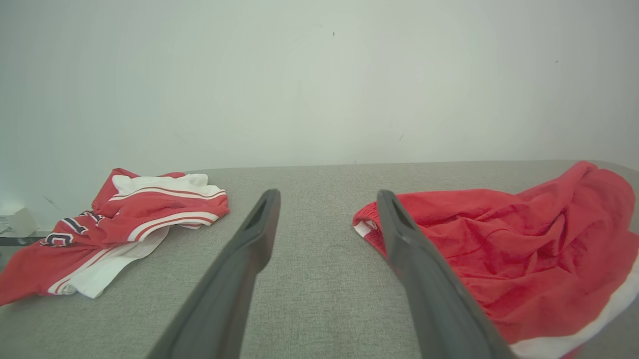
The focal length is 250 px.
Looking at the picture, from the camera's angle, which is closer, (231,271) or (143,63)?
(231,271)

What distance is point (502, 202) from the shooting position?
11.05 inches

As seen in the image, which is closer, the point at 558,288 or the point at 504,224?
the point at 558,288

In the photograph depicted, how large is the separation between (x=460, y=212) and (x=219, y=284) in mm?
274

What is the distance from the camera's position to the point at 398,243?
0.081 m

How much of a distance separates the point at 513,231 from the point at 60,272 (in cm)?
46.2

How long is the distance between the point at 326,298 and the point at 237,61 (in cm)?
54.1

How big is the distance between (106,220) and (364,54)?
1.835ft

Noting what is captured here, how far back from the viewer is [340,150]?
2.177 feet

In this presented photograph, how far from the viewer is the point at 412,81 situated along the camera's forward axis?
0.593 metres

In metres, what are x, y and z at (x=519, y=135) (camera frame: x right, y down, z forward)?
(0.555, -0.100, 0.663)

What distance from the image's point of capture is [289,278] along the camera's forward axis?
23.4 cm

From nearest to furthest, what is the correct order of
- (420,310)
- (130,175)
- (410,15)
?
1. (420,310)
2. (130,175)
3. (410,15)

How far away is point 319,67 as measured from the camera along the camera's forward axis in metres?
0.573

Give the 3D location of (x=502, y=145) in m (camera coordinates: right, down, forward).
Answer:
(0.512, -0.073, 0.674)

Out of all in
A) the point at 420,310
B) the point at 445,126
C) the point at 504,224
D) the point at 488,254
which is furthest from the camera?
the point at 445,126

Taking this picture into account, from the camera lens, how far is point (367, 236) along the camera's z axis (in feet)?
0.896

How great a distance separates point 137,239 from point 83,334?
9.1cm

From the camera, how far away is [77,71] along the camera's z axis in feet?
1.826

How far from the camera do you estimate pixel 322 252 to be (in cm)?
26.1

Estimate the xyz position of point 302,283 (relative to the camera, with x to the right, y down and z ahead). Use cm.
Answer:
(-1.5, 10.6, 22.9)

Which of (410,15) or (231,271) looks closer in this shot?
(231,271)

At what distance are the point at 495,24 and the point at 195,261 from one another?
0.750 meters
